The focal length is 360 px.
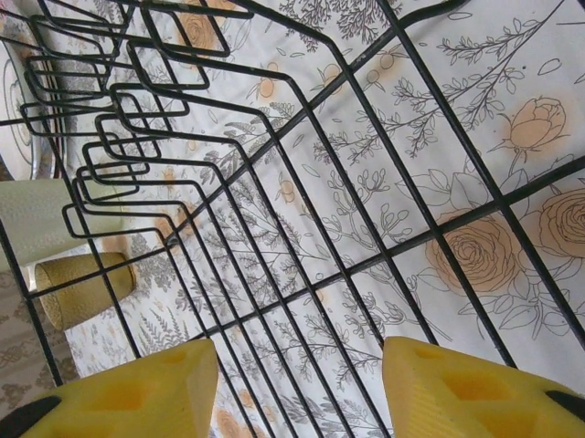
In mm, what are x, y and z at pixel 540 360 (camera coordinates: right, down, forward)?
(103, 59, 147)

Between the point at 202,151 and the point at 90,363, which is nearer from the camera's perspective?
the point at 202,151

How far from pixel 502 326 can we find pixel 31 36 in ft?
1.730

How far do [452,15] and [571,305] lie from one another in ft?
0.403

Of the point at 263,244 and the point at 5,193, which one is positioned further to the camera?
the point at 5,193

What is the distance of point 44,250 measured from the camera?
327 millimetres

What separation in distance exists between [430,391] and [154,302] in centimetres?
36.6

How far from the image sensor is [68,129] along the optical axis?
428 millimetres

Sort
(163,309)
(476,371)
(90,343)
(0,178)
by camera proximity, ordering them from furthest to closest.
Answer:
(0,178)
(90,343)
(163,309)
(476,371)

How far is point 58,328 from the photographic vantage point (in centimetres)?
36.5

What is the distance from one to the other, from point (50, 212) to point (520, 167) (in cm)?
36.2

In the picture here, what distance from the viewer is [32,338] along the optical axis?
0.700m

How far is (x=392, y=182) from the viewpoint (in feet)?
0.568

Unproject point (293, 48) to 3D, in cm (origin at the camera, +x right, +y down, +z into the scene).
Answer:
(-0.1, -9.2, 19.3)

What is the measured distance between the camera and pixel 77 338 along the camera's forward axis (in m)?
0.622

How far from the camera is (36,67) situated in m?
0.398

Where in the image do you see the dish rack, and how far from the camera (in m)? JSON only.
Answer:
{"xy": [389, 255], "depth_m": 0.154}

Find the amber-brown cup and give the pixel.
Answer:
(82, 287)

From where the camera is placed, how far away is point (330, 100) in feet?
0.609
